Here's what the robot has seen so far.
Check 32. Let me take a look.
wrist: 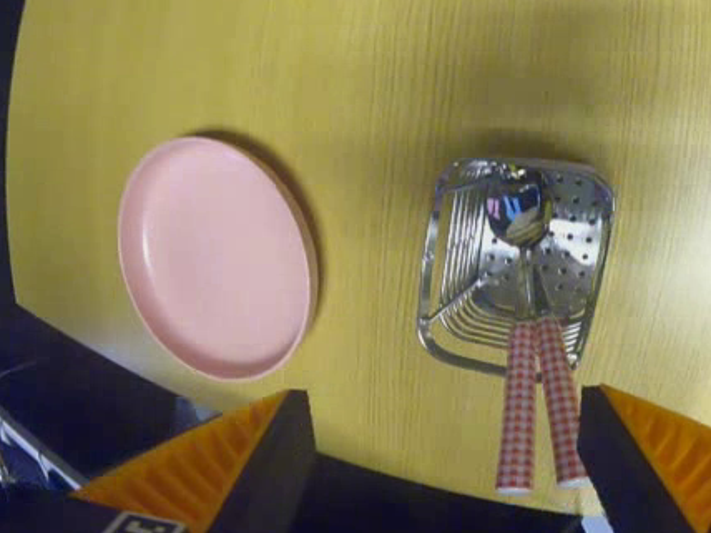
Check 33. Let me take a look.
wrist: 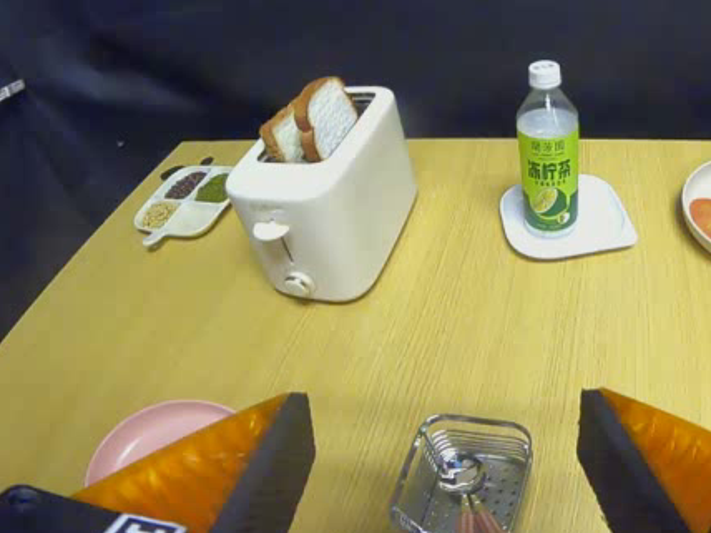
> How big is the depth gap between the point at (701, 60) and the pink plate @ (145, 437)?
104 mm
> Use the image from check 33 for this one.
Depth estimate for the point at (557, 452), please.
373 mm
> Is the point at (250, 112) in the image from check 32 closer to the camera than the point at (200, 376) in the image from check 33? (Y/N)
Y
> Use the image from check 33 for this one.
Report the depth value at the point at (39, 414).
541 mm
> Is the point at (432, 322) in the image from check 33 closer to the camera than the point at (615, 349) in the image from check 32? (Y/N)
N
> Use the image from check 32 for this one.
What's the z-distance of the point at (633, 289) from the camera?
267 mm
